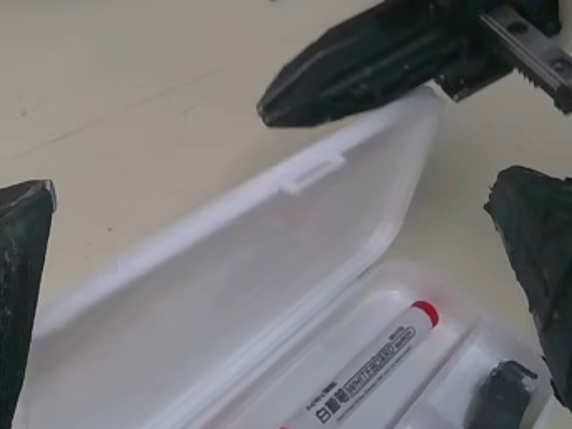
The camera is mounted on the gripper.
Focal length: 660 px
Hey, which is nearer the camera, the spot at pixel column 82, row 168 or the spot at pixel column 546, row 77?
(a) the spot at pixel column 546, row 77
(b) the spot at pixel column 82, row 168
a
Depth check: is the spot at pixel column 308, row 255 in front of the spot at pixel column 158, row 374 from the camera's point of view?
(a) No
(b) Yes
a
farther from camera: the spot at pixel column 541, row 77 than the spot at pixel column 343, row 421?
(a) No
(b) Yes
a
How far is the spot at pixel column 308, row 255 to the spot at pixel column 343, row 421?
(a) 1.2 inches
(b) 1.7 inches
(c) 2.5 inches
c
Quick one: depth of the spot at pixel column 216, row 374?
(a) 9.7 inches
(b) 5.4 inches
a
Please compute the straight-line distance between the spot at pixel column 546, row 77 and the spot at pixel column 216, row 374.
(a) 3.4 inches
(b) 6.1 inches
b
